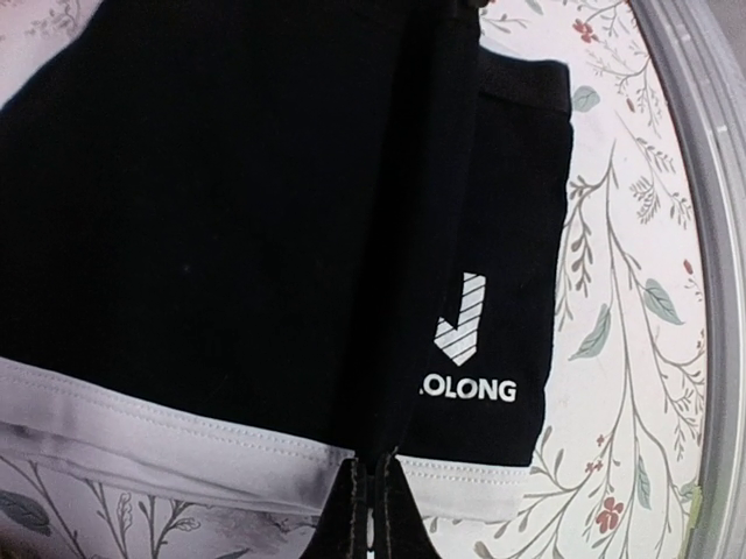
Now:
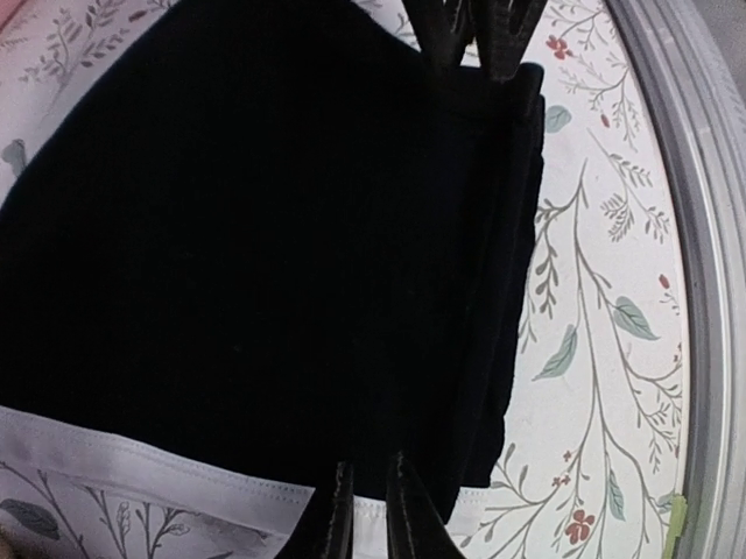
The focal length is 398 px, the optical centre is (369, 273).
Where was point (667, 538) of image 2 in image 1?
[686, 529]
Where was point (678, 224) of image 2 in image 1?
[696, 214]
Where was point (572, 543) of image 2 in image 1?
[602, 532]
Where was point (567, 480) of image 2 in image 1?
[599, 466]
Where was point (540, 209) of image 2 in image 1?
[573, 185]
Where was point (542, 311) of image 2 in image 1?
[578, 289]
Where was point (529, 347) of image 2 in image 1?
[566, 325]
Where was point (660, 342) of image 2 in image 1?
[685, 327]
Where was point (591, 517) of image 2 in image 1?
[620, 505]
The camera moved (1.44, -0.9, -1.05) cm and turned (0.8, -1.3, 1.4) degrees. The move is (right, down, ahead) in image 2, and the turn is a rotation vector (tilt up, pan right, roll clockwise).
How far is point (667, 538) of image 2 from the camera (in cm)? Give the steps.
Match in image 1: (686, 529)
Lens distortion: too large to triangulate
Depth by eye ~ 13.3 cm
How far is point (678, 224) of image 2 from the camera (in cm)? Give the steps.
Match in image 1: (696, 214)
Lens distortion: too large to triangulate
Depth by eye ~ 18.5 cm
